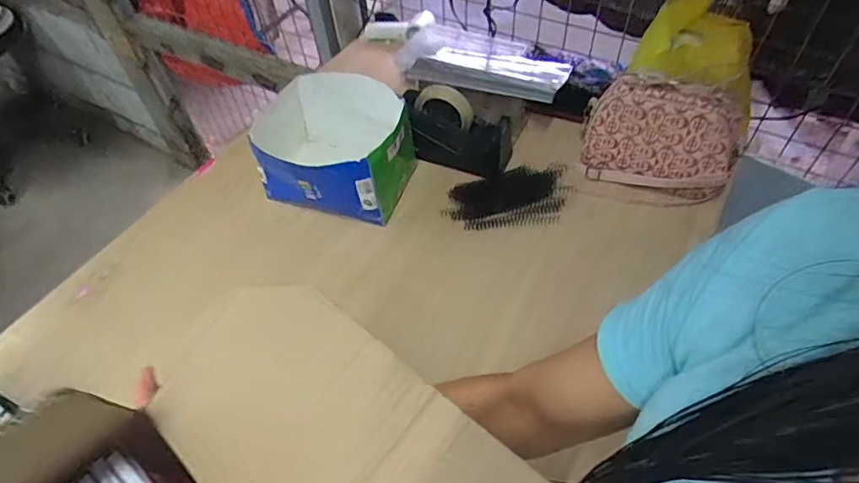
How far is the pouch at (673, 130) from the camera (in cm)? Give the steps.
Edge pixels: (586, 122), (738, 156)
True size: about 25.1 cm
Apparent size = sqrt((738 - 586)^2 + (156 - 122)^2) = 156 px
Focal length: about 520 px
Distance = focal length * true size / apparent size = 520 * 25.1 / 156 = 83.7 cm
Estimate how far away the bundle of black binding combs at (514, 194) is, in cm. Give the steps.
Edge pixels: (450, 202), (571, 189)
True size: about 20.4 cm
Apparent size = sqrt((571 - 450)^2 + (202 - 189)^2) = 122 px
Distance = focal length * true size / apparent size = 520 * 20.4 / 122 = 87.0 cm
